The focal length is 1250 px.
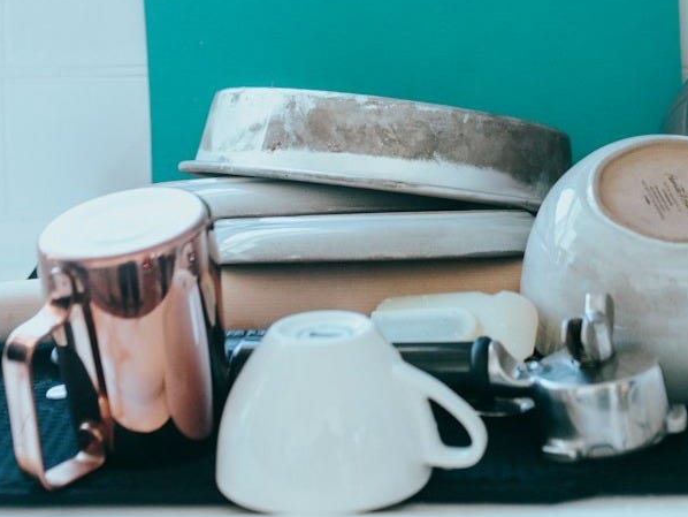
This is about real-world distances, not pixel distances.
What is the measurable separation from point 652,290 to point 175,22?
0.61 m

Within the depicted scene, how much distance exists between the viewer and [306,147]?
850 millimetres

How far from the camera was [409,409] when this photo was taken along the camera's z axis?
0.59 meters

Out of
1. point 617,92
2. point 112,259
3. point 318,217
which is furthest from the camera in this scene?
point 617,92

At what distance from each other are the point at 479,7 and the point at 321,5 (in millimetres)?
142

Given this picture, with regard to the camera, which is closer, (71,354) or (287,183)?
(71,354)

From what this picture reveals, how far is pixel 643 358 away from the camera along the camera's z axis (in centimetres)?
64

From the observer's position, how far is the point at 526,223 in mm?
841

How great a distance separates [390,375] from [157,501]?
131mm

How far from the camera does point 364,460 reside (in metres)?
0.58

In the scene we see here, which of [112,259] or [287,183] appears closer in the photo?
[112,259]

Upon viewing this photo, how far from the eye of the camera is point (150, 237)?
615mm

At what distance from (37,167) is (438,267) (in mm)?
518

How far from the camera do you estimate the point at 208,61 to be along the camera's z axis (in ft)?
3.73

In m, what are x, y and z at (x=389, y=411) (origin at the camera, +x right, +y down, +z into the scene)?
(0.02, 0.07, 0.58)

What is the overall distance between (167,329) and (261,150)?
27 cm

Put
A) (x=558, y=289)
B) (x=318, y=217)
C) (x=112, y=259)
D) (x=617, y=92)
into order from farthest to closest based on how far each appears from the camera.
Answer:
(x=617, y=92), (x=318, y=217), (x=558, y=289), (x=112, y=259)

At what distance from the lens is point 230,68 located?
3.73ft

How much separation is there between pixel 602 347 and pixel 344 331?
13cm

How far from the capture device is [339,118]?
2.77 ft

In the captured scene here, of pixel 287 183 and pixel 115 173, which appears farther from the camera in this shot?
pixel 115 173

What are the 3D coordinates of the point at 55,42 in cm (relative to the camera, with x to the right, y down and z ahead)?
(-27, -20, 118)

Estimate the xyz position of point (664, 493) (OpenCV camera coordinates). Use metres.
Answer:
(0.16, 0.11, 0.60)
